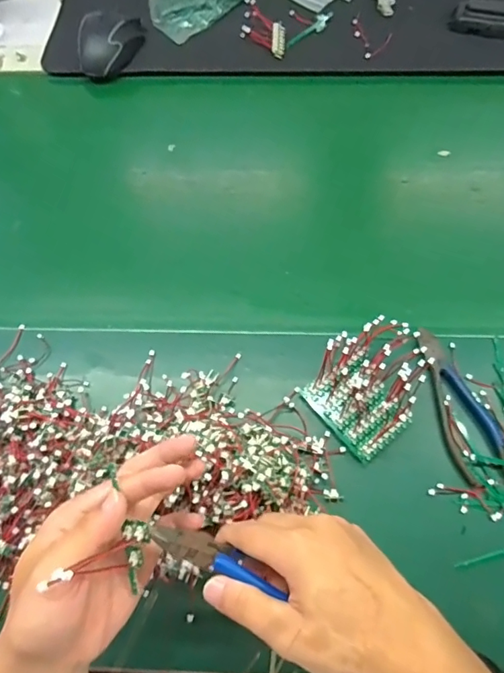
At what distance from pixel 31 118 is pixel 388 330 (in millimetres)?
635

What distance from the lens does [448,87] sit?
63.2 centimetres

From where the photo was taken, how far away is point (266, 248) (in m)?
0.74

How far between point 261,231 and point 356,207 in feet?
0.47

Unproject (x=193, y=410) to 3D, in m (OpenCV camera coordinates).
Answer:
(-0.053, 0.068, 0.441)

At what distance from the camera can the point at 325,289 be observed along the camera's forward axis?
2.371 feet

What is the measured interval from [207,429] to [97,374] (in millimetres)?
138

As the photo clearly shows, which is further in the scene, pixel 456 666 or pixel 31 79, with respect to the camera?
pixel 31 79

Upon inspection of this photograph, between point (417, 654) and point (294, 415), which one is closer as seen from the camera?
point (417, 654)

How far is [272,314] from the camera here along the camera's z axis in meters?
0.75

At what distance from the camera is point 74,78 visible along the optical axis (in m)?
0.70

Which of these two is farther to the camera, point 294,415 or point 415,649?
point 294,415

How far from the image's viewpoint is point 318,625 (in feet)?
0.81

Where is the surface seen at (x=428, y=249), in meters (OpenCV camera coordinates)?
(0.239, -0.118, 0.661)

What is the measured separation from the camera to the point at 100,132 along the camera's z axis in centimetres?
72.8

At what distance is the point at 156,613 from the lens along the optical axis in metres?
0.39

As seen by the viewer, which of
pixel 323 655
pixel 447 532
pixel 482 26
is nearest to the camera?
pixel 323 655

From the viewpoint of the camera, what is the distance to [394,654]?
0.24 metres

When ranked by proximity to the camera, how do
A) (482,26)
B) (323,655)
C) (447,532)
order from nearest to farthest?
(323,655) < (447,532) < (482,26)

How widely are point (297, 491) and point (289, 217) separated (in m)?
0.44

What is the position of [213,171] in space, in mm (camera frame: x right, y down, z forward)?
(-57, -243, 729)

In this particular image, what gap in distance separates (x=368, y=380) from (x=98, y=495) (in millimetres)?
257

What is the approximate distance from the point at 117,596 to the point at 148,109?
0.64 m
